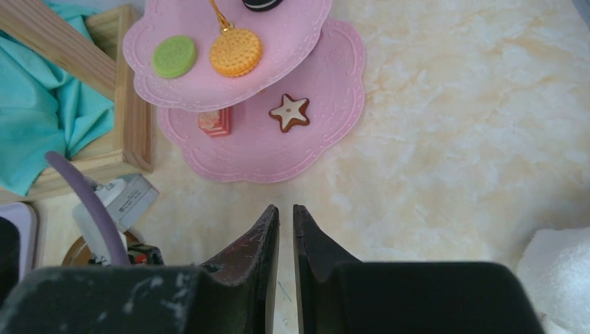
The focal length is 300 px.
To tap the red-and-white sweet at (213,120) on the edge nearest to the gripper, which edge should the gripper aim for, left or right as seen by the camera? right
If the image were rotated a full 360 degrees, which side would the teal cloth at (56,114) be on, right or left? left
When the gripper slides sideways to push the red-and-white sweet, which side of the gripper leads, right or left, from the camera's view? left
